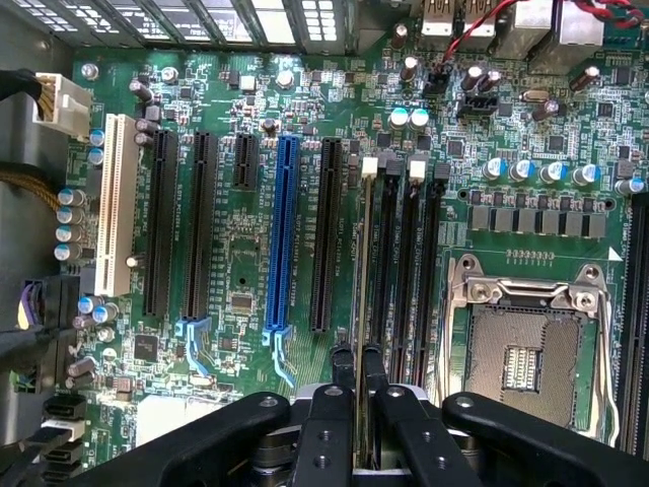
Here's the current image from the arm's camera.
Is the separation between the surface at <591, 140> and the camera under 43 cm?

Yes

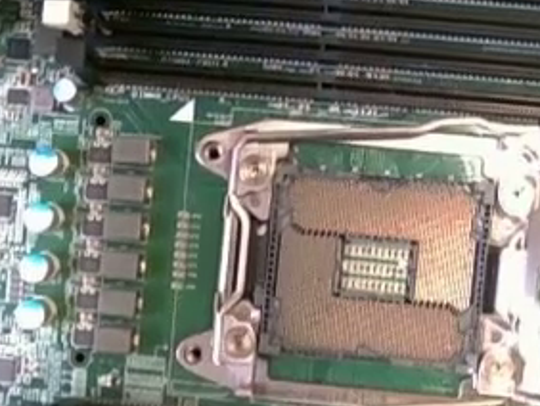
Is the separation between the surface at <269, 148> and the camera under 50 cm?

Yes

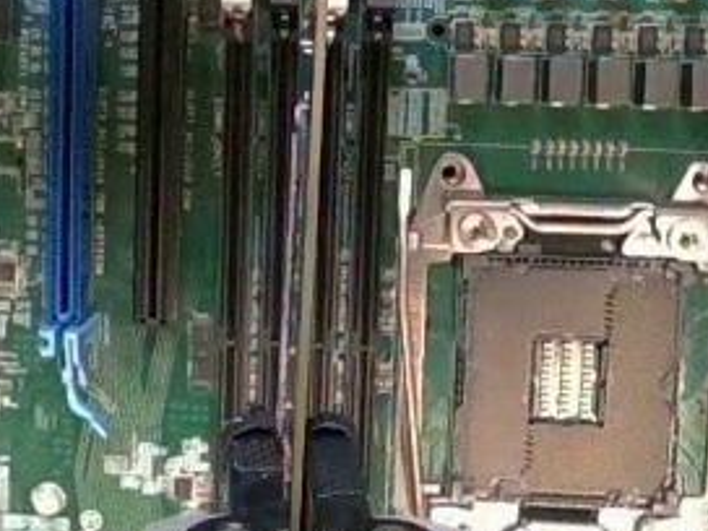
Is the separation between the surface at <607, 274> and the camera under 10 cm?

No

